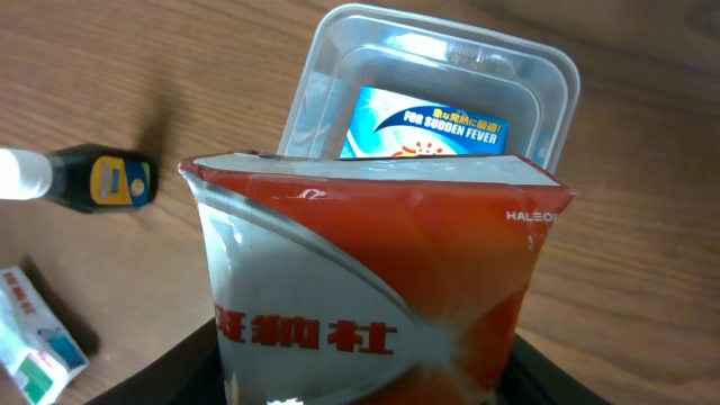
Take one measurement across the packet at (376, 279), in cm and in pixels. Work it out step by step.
Physical size: about 5.6 cm
Edges: (210, 279), (529, 279)
Apparent size = 529 - 210 = 319 px
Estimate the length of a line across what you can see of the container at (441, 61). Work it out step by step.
Physical size: about 13.1 cm
Edges: (300, 79), (578, 95)
Apparent size = sqrt((578 - 300)^2 + (95 - 79)^2) = 278 px
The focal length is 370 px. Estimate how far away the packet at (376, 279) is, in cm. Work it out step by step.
Distance from the camera = focal length * physical size / apparent size = 370 * 5.6 / 319 = 6.5 cm
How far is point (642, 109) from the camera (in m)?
0.25
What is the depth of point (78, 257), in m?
0.34
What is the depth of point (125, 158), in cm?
28.5
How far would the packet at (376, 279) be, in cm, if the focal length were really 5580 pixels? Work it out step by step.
Distance from the camera = focal length * physical size / apparent size = 5580 * 5.6 / 319 = 98.0 cm
